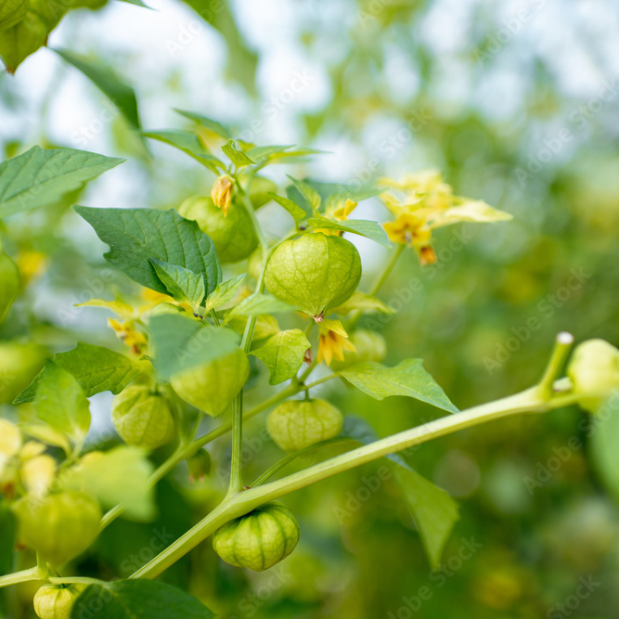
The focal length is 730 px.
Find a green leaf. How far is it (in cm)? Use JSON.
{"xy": [153, 243], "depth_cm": 23.6}
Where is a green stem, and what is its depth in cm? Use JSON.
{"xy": [338, 466], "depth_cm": 21.9}
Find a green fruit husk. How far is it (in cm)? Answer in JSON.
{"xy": [314, 272], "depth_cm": 22.5}
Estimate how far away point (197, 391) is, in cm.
20.0
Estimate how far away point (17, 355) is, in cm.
32.3
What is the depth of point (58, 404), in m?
0.199
